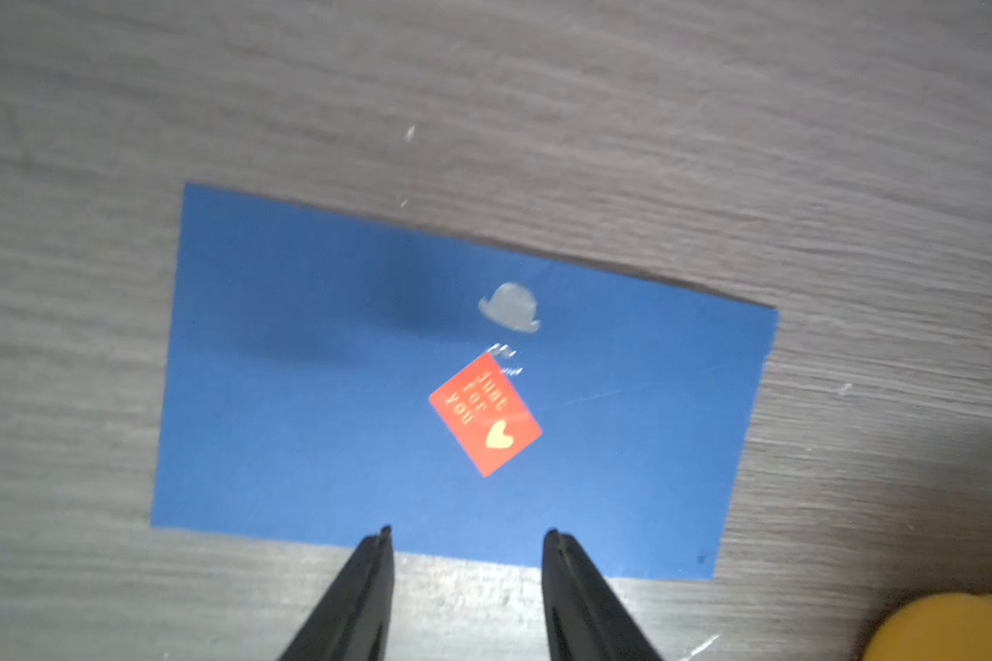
- Is the navy envelope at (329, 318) within a radius of 4.6cm around the gripper fingertips?
- No.
